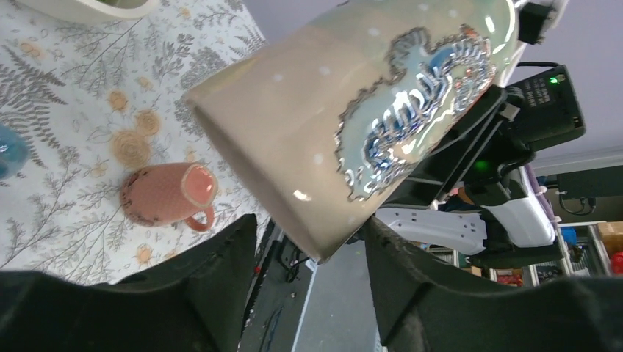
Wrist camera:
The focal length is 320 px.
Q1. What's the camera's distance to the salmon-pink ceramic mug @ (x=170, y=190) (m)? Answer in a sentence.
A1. The distance between the lens and the salmon-pink ceramic mug @ (x=170, y=190) is 0.304 m.

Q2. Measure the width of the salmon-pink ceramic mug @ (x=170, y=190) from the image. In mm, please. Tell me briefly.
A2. For the salmon-pink ceramic mug @ (x=170, y=190), the width is 67 mm.

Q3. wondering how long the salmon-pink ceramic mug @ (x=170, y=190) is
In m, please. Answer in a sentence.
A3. In the real world, the longest dimension of the salmon-pink ceramic mug @ (x=170, y=190) is about 0.098 m.

